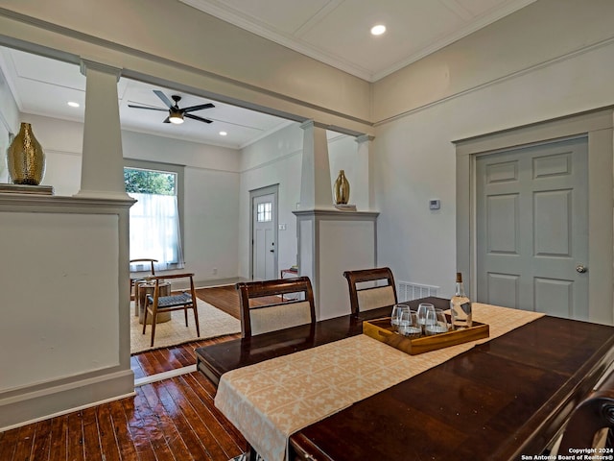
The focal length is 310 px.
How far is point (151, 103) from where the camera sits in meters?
4.62

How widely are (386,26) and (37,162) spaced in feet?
10.1

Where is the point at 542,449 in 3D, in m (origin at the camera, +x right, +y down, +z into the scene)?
(0.57, 0.53, 0.76)

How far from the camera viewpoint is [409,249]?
3.58m

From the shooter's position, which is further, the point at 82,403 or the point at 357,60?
the point at 357,60

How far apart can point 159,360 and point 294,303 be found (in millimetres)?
2009

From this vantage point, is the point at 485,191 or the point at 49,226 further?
the point at 485,191

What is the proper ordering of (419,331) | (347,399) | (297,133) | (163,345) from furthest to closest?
(297,133)
(163,345)
(419,331)
(347,399)

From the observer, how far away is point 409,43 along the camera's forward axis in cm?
322

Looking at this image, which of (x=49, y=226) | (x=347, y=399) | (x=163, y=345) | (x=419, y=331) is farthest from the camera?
(x=163, y=345)

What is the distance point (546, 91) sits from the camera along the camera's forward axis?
2.54 meters

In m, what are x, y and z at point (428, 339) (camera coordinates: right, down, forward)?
(0.48, 0.43, 1.24)

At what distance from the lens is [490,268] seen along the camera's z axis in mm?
2980

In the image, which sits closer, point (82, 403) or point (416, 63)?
point (82, 403)

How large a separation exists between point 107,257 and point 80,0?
5.82 ft

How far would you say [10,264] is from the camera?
6.32 feet

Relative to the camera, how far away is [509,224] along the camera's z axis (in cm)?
284

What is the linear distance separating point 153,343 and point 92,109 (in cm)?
232

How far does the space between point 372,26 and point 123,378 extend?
12.0 feet

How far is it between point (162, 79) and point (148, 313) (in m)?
2.85

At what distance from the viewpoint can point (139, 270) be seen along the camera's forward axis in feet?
18.6

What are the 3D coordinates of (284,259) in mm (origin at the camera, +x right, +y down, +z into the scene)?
(-403, 523, 5574)

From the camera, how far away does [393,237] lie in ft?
12.3
